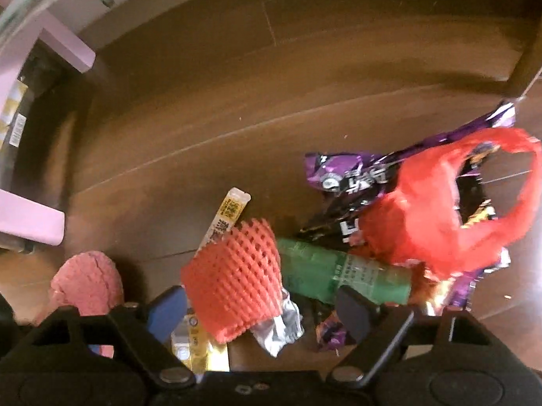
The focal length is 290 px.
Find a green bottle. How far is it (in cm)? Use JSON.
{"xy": [341, 272], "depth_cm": 25.4}
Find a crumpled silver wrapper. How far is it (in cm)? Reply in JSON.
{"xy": [280, 328], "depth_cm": 27.6}
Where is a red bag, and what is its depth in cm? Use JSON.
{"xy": [452, 213], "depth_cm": 17.5}
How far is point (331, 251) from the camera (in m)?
0.266
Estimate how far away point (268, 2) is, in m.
0.435
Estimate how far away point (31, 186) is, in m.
0.513
